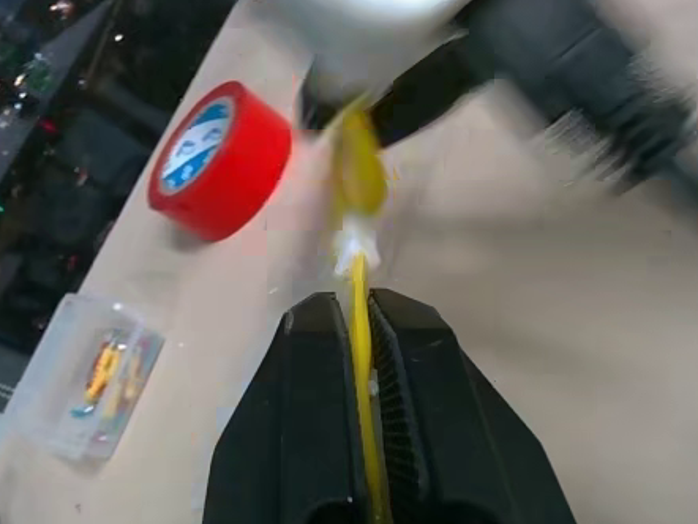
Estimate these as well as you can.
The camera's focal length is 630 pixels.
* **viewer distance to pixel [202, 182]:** 388 mm
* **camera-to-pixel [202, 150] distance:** 416 mm
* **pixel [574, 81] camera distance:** 89 mm
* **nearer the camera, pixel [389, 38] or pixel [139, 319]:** pixel [389, 38]
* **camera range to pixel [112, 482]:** 363 mm
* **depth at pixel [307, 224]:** 359 mm
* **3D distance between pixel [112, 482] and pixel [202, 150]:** 219 mm
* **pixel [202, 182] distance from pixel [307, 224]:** 79 mm
